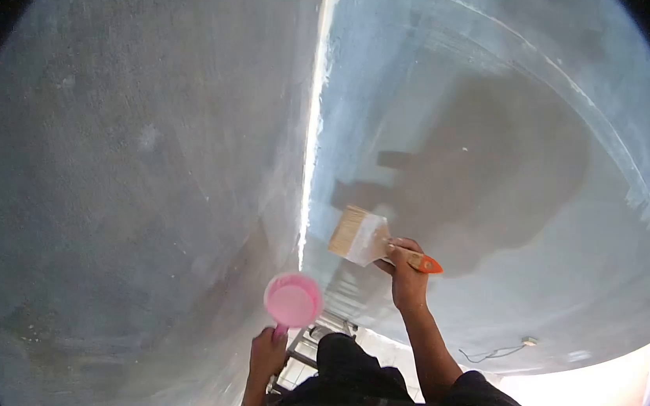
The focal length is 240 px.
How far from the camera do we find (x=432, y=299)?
3.193 feet

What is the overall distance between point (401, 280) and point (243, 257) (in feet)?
1.294

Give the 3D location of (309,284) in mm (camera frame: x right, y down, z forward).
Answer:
(-40, 206, 589)

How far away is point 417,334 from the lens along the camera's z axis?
1.180 ft

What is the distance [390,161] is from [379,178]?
0.067 metres

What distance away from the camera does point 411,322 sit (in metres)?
0.368

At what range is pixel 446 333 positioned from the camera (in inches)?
46.54

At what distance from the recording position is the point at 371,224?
0.441 m

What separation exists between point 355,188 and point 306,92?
12.75 inches

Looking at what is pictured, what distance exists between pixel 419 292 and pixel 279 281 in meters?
0.341

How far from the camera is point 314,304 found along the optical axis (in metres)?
0.587

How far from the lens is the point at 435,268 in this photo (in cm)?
36.7

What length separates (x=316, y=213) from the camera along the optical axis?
0.935m

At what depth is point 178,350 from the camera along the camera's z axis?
1.233 feet

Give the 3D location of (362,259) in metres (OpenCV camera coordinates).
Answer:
(0.069, 0.104, 0.433)

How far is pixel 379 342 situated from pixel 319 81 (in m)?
2.276

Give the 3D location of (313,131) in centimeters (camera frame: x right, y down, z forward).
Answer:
(-3.0, -19.1, 63.0)
